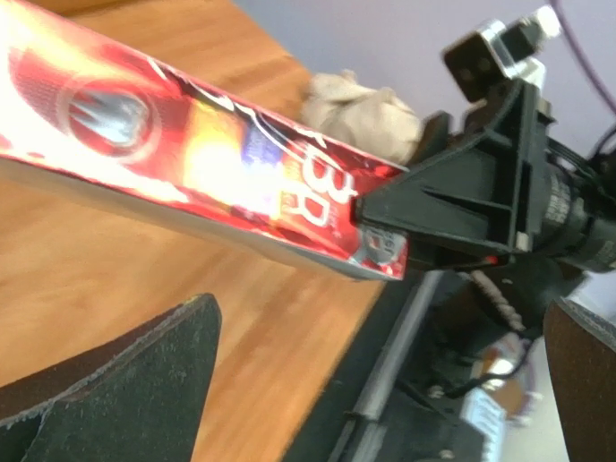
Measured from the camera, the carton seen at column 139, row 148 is 23cm away.
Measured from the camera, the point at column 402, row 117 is 64cm away.
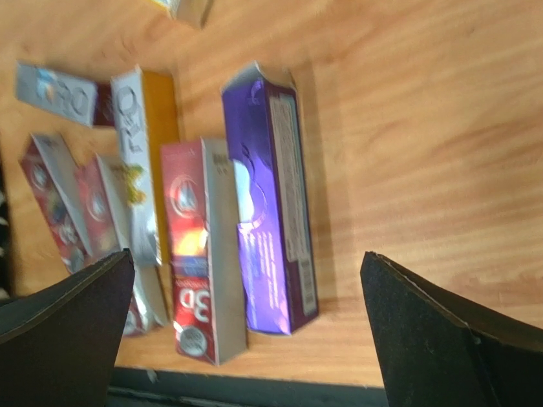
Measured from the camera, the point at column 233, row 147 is 32cm away.
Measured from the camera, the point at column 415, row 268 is 29cm away.
